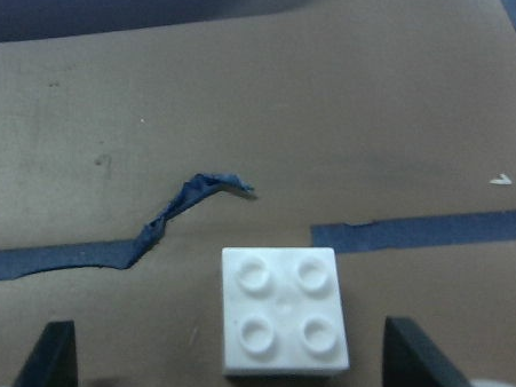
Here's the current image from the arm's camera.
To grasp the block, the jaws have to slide right.
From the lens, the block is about 14 cm away.
